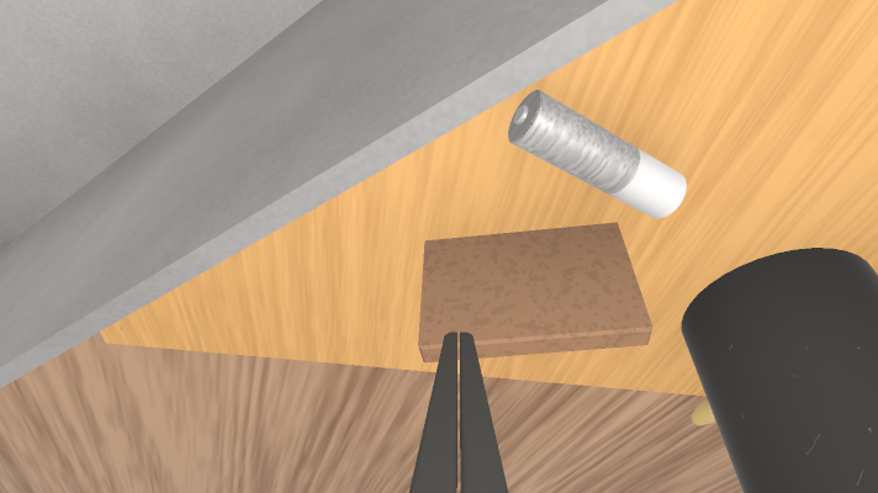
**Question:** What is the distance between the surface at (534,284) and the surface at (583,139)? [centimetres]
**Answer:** ~4 centimeters

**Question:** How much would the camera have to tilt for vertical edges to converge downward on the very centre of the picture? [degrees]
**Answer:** ~45°

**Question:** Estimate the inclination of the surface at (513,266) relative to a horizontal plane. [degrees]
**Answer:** ~90°

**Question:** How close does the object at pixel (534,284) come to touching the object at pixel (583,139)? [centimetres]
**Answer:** ~1 centimeter

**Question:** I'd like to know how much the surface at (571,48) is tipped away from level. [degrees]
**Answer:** ~0°

